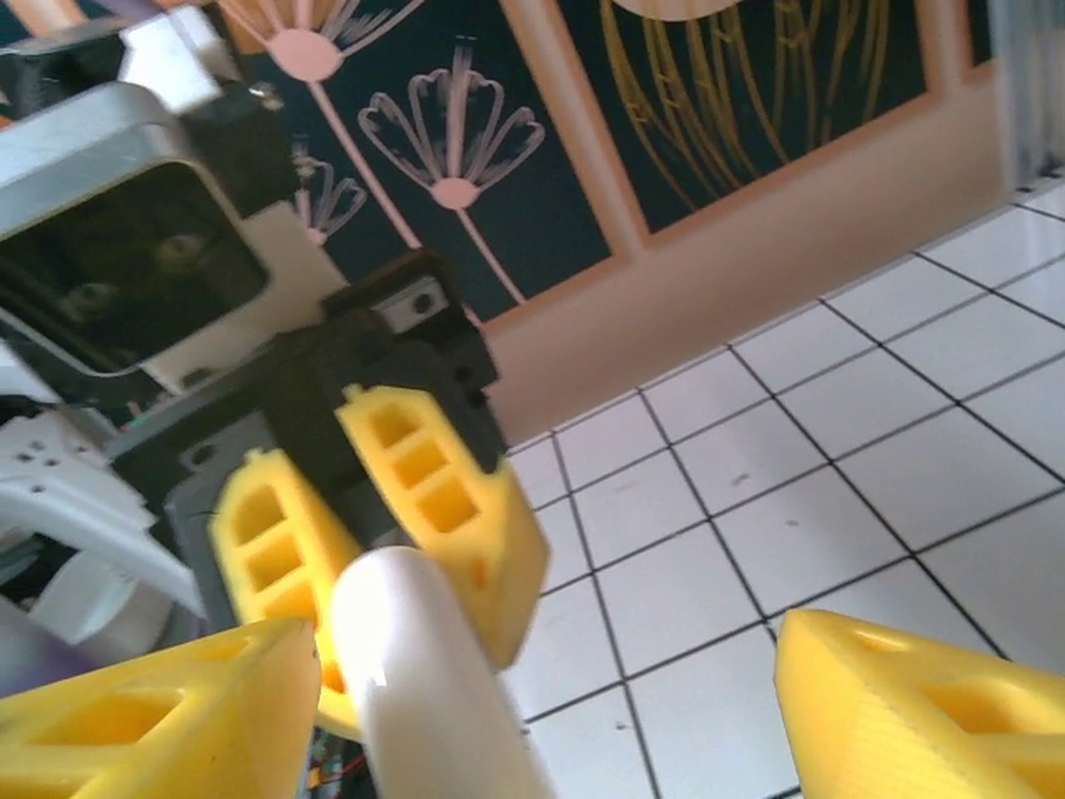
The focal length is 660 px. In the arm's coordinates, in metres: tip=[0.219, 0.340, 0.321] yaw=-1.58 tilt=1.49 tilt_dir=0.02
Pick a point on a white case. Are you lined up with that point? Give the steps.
White case: pixel (425, 674)
Where the gripper would land if lowered straight down: below the picture
Error right in the picture ~ -0.020 m
Error up in the picture ~ 0.002 m
Picture right, in the arm's axes = (cos(yaw), sin(yaw)) = (cos(-1.58), sin(-1.58)) = (-0.009, -1.000)
Picture up, in the arm's axes = (-sin(yaw), cos(yaw)) = (1.000, -0.009)
Move = error right * picture right + error up * picture up = -0.020 * (-0.009, -1.000) + 0.002 * (1.000, -0.009) = (0.002, 0.020) m
New position = tip + move = (0.219, 0.340) + (0.002, 0.020) = (0.221, 0.360) m
Distance to move = sqrt(0.002**2 + 0.020**2) = 0.02010 m
Lined up (within 0.02 m)? 0.02010 >= 0.02, so no
